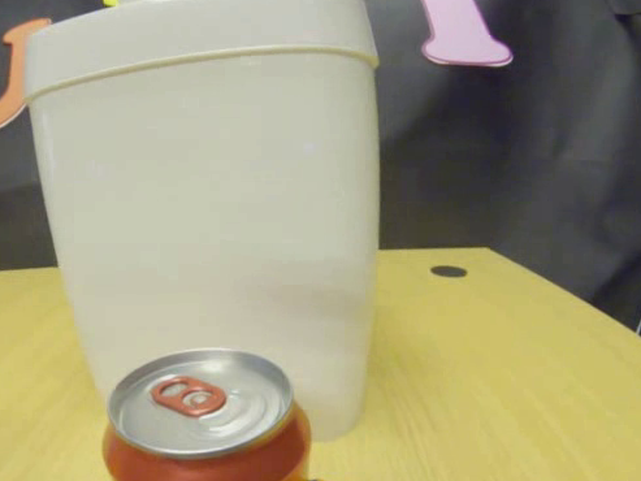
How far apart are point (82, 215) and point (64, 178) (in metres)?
0.025

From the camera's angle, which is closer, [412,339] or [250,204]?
[250,204]

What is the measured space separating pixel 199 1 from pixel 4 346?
419 mm

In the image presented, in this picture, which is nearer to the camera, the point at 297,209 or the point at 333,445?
the point at 297,209

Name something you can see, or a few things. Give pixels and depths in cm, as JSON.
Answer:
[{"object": "unlabelled red metal can", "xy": [204, 477], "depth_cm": 7.8}]

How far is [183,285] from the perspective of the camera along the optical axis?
204mm

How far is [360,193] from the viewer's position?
20.8cm

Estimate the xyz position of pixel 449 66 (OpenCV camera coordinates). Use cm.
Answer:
(23.7, -34.4, 64.3)

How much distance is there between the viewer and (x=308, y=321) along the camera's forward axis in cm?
21.6

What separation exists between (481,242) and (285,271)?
60.7 centimetres

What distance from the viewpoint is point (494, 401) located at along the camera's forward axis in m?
0.267

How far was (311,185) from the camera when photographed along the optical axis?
0.199 metres

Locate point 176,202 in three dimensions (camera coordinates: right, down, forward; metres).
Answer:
(-0.069, -0.023, 0.194)

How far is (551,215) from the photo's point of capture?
0.703 m

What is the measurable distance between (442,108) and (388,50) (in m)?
0.142

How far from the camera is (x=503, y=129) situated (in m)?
0.673

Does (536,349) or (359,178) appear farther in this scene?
(536,349)

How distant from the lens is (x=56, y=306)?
1.517 feet
